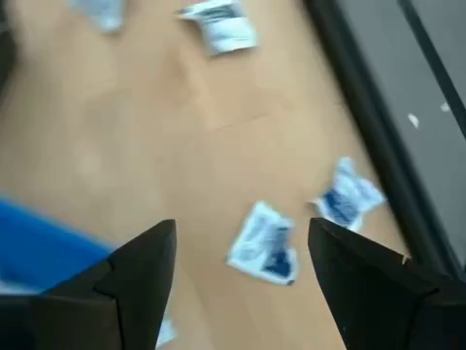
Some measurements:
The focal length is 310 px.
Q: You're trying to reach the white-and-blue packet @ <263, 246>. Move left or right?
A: Confirmed: right.
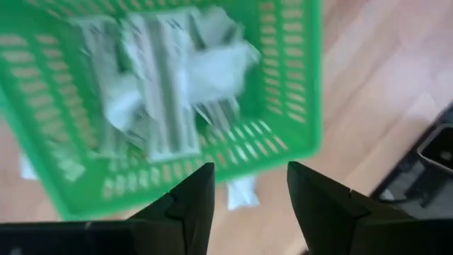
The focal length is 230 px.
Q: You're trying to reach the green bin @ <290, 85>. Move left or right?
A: Confirmed: right.
